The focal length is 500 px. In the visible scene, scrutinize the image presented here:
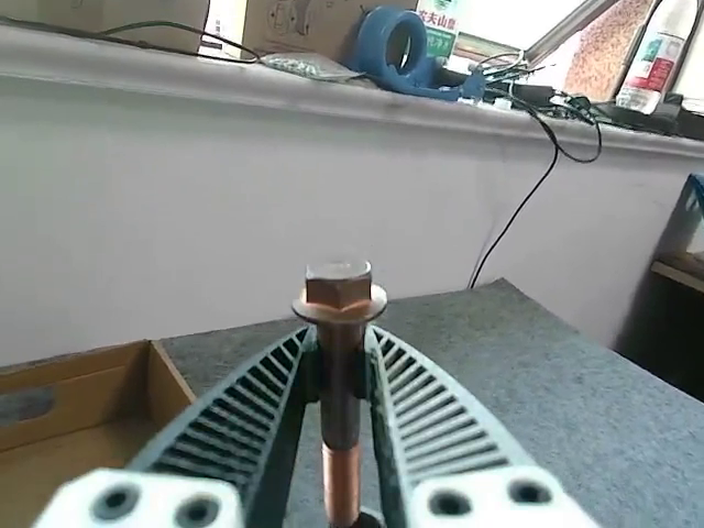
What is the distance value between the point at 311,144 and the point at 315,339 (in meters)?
0.378

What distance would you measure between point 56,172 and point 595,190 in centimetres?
72.8

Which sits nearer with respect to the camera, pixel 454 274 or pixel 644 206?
pixel 454 274

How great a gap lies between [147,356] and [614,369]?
19.81 inches

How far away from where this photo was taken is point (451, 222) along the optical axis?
24.50 inches

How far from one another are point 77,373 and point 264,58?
295 mm

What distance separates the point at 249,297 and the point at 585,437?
1.124ft

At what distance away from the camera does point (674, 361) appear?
1.141 m

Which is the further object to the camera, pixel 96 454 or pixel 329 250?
pixel 329 250

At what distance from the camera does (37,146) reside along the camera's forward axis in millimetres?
343

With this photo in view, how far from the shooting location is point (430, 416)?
9.0 cm

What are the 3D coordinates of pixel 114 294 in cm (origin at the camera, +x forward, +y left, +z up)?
(41.9, 19.9, -2.6)

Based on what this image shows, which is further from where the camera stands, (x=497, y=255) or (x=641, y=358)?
(x=641, y=358)

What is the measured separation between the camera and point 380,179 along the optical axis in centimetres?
52.9

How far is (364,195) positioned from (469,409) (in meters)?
0.449

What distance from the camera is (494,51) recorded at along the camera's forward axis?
52.72 inches

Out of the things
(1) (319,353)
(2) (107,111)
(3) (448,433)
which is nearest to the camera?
(3) (448,433)

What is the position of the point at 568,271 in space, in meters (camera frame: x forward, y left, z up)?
(0.834, -0.363, -0.012)

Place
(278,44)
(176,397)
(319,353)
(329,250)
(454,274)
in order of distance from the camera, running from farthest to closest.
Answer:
(454,274) > (329,250) > (278,44) > (176,397) > (319,353)

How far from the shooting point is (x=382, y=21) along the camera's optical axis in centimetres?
48.9

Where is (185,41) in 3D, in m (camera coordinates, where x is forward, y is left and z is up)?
(0.387, 0.129, 0.173)

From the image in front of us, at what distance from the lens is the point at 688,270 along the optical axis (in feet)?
3.211

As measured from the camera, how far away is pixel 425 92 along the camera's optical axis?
0.512 m
